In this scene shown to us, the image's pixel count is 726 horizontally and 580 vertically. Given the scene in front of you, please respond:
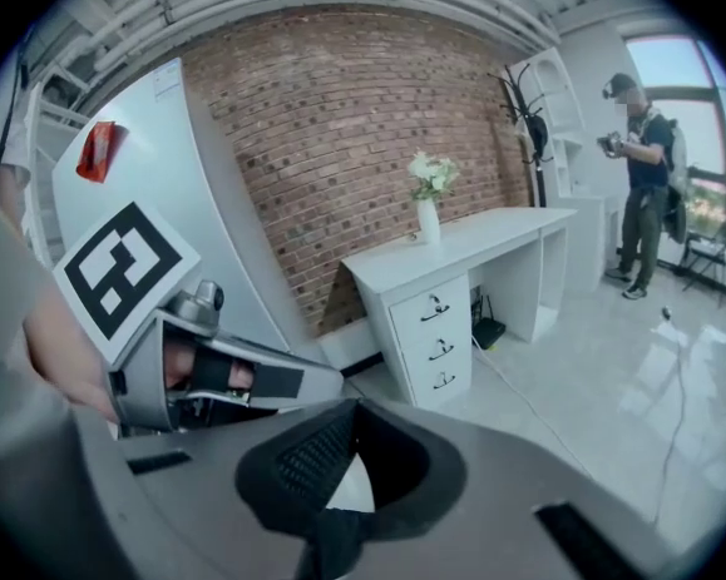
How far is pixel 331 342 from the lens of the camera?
112.2 cm

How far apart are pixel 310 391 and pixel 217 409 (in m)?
0.06

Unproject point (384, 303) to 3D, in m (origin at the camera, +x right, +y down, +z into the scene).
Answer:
(0.064, 0.041, 0.567)

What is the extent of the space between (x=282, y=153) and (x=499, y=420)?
1643 mm

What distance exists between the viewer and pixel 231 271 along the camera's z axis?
36.2 cm

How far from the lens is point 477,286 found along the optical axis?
1.21 metres

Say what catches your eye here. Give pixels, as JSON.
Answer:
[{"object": "red sticker", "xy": [102, 152]}, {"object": "grey panel", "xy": [147, 132]}]

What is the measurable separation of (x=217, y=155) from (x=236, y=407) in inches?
26.25

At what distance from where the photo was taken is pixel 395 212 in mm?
1063

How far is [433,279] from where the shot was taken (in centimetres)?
58.7

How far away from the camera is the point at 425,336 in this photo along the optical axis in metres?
0.65

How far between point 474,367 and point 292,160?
58.42 inches

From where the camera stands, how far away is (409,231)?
3.665 feet

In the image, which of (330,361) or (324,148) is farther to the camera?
(330,361)

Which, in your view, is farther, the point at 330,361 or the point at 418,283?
the point at 330,361

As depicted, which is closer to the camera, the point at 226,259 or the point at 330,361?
the point at 226,259

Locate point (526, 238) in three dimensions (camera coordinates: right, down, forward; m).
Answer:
(0.707, -0.233, 0.672)

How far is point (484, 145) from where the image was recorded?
110.5 centimetres
